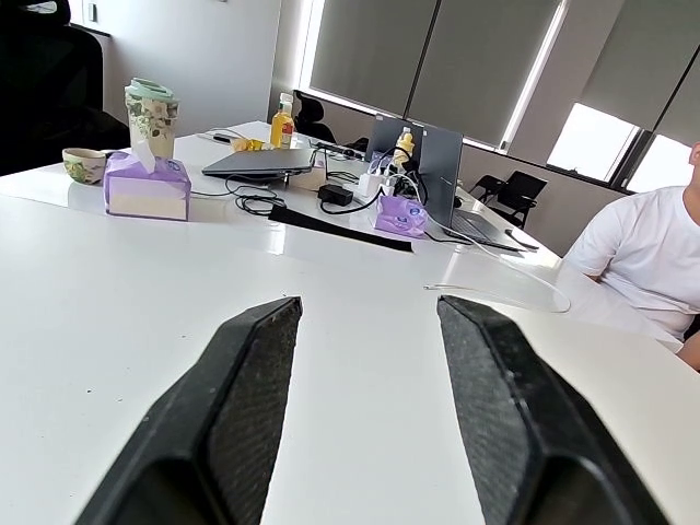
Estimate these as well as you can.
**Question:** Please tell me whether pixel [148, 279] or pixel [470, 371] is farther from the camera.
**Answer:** pixel [148, 279]

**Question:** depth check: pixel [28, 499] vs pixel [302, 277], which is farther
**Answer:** pixel [302, 277]

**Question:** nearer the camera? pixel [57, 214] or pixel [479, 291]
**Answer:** pixel [57, 214]

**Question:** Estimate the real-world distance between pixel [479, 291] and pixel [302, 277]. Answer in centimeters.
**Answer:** 31.7

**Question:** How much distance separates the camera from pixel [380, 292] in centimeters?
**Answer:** 47.0

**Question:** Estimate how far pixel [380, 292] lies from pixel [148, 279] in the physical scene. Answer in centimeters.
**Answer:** 27.8

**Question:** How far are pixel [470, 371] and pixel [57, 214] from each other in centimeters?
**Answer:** 53.0

